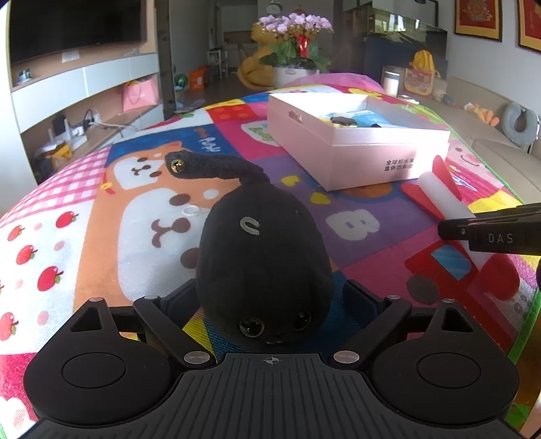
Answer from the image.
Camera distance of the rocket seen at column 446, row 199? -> 19.3 centimetres
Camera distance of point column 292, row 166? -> 29.8 centimetres
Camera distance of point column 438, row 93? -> 146.5 centimetres
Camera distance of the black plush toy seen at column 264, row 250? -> 10.2 centimetres
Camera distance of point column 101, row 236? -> 19.9 centimetres
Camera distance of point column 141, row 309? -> 8.2 centimetres
